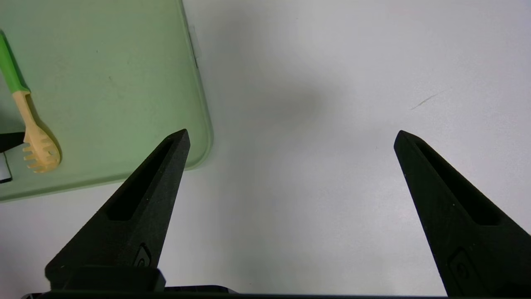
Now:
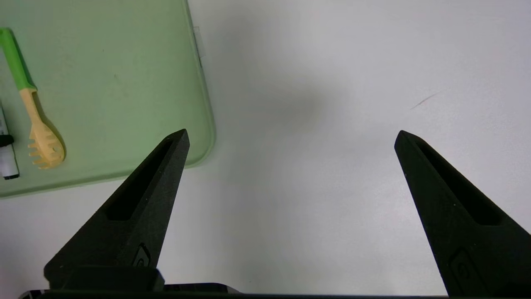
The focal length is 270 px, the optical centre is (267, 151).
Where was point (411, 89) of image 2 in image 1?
[411, 89]
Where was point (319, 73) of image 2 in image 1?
[317, 73]
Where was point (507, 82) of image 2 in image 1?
[508, 81]
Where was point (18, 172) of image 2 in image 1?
[10, 176]
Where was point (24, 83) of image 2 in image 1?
[17, 86]
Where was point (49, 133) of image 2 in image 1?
[45, 136]
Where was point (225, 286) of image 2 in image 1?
[226, 288]
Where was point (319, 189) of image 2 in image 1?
[318, 191]
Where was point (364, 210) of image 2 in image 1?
[363, 211]
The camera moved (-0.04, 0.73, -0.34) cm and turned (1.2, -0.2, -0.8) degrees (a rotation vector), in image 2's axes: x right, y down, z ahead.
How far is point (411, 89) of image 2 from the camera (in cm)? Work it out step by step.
Same point in image 1: (411, 89)
Lens distortion: small
Without the rotation = (411, 89) rotated by (-1.2, 0.2, 0.8) degrees = (412, 97)
Parallax in y = 97 − 89 = 8 px, too small to triangulate
Estimated depth ≈ 23.7 cm
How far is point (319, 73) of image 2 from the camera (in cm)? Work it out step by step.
Same point in image 1: (317, 73)
Lens distortion: small
Without the rotation = (317, 73) rotated by (-1.2, 0.2, 0.8) degrees = (319, 80)
Parallax in y = 80 − 73 = 7 px, too small to triangulate
Estimated depth ≈ 25.4 cm
